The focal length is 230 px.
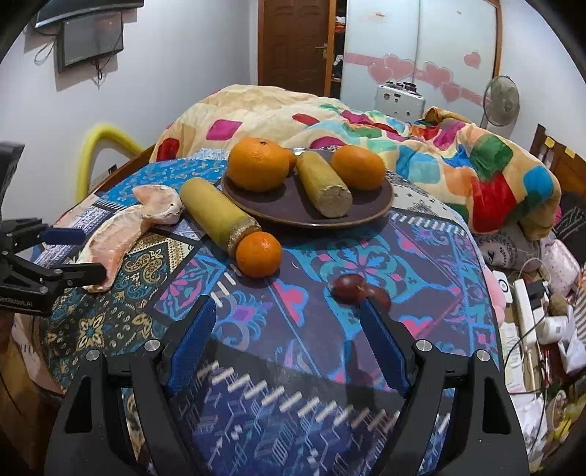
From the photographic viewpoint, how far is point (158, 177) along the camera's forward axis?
295mm

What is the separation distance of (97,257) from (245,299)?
147mm

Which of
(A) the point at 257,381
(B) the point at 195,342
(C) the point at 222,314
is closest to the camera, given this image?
(B) the point at 195,342

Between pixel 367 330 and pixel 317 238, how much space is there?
0.108 m

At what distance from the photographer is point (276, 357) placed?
120mm

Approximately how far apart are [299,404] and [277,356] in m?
0.032

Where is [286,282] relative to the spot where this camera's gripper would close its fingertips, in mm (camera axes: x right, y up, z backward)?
(-1, 8, -34)

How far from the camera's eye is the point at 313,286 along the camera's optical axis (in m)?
0.161

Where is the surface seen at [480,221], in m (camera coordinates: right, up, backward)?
(0.452, 0.049, -0.381)

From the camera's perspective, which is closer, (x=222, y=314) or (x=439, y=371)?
(x=439, y=371)

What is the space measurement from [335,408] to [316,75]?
8.907ft

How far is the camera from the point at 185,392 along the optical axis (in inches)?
3.86

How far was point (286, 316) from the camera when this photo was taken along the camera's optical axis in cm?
14.2

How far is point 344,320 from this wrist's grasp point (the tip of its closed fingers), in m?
0.042

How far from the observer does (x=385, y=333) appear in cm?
8.1

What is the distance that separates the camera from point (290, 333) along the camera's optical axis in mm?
133

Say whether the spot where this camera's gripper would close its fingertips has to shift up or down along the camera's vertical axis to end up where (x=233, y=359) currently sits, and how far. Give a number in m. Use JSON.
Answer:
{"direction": "down", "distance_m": 0.032}

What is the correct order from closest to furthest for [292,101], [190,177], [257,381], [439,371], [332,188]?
[439,371], [257,381], [332,188], [190,177], [292,101]

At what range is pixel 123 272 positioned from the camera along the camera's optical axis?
6.41 inches

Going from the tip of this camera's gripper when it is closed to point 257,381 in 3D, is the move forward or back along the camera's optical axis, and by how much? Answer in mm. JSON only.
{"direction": "back", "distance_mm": 21}

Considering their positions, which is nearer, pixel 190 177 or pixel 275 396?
pixel 275 396

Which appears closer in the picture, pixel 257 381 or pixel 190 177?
pixel 257 381

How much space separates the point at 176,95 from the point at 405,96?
5.448 feet

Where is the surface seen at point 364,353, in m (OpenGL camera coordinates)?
(0.048, -0.068, -0.122)

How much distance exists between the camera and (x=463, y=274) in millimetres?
164

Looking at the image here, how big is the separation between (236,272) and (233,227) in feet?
0.112

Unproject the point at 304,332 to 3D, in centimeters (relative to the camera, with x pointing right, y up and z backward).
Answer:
(1.2, -5.6, -13.4)
